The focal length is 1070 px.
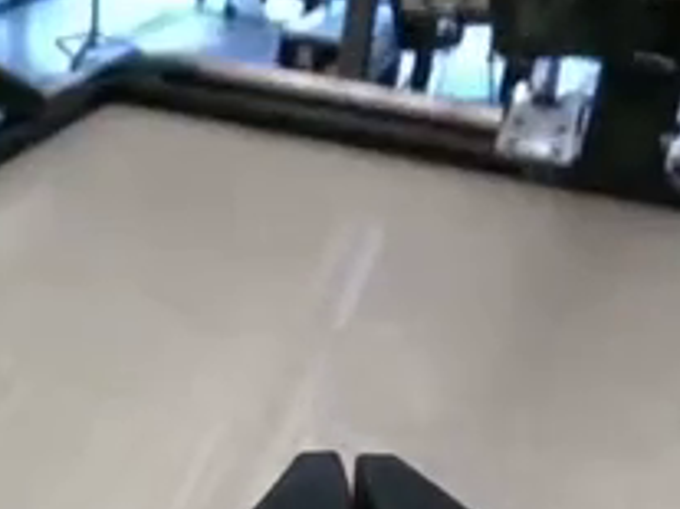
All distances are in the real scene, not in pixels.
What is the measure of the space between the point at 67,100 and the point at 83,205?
15.7 centimetres

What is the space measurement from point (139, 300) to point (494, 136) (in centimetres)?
35.6

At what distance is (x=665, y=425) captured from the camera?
1.510 ft

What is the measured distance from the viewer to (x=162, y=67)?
809 millimetres

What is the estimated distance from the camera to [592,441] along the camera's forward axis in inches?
17.32

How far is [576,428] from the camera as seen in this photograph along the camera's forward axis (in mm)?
449

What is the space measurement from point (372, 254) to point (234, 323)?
0.120 m

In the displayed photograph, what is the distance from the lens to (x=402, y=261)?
57.8 centimetres

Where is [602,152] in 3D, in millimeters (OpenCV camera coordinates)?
(170, -66, 720)

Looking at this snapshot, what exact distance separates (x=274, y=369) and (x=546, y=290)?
0.184 metres

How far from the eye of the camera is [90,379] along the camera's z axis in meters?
0.426

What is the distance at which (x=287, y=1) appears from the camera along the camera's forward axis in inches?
167.50

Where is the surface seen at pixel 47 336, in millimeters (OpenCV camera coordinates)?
(-128, 36, 451)

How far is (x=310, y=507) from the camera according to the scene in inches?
3.50

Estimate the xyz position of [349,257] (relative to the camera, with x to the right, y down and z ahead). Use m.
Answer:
(0.003, 0.002, 0.573)

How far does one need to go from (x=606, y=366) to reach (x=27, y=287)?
0.273m

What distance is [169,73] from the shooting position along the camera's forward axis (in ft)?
2.656
